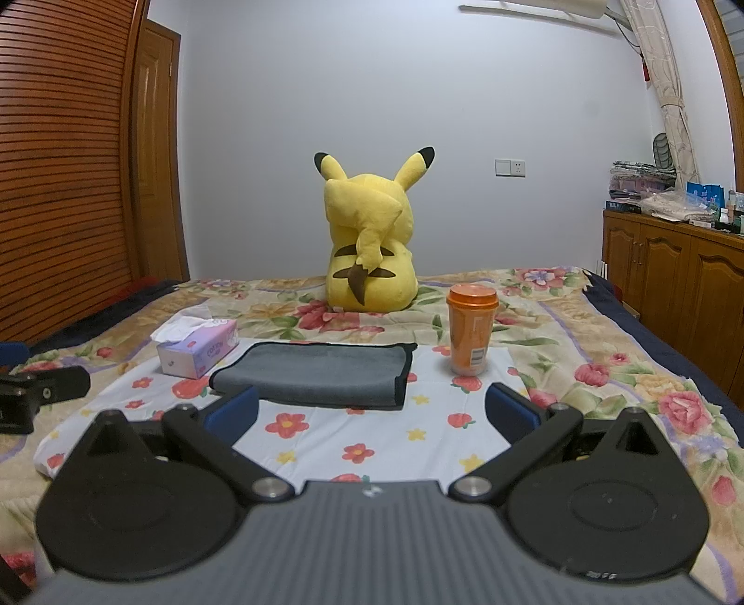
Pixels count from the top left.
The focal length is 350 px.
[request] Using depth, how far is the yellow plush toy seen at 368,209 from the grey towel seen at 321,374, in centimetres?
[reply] 43.1
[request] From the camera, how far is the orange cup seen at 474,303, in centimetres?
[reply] 48.5
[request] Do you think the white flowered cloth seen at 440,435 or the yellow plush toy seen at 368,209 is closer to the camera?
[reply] white flowered cloth
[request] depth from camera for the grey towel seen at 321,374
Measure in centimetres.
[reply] 51.4
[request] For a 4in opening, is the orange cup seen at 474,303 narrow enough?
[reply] Yes
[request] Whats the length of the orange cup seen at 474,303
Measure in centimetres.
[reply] 14.3
